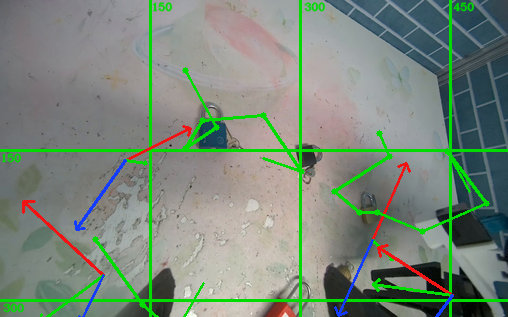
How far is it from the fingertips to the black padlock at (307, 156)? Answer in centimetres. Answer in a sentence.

The separation between the fingertips and the black padlock at (307, 156) measures 24.1 centimeters.

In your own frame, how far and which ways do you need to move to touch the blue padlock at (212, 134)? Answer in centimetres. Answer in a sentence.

The displacement from the fingertips to the blue padlock at (212, 134) in the end-effector frame is 4.5 centimeters left, 2.4 centimeters up and 17.6 centimeters forward.

